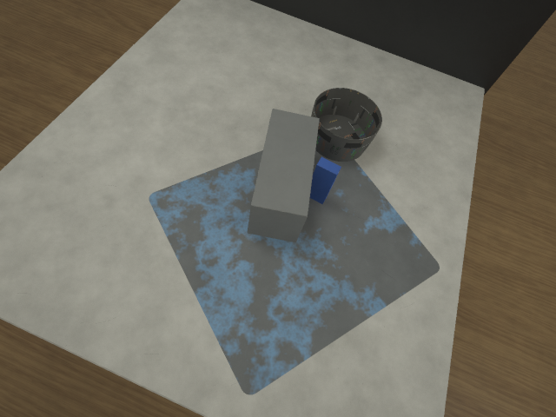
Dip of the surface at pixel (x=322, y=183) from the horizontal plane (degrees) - 90°
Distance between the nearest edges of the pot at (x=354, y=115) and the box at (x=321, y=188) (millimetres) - 87 mm
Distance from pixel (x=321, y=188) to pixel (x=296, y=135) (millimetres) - 109 mm
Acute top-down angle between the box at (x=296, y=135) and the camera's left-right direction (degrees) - 81°
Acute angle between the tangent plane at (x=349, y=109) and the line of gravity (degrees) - 5°
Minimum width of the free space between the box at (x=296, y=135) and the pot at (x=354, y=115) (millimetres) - 13 mm
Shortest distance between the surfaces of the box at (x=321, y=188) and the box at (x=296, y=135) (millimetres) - 5 mm
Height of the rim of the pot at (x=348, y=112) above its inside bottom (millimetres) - 75 mm
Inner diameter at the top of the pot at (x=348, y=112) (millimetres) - 145 mm
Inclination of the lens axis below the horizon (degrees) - 60°
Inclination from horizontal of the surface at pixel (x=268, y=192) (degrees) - 0°
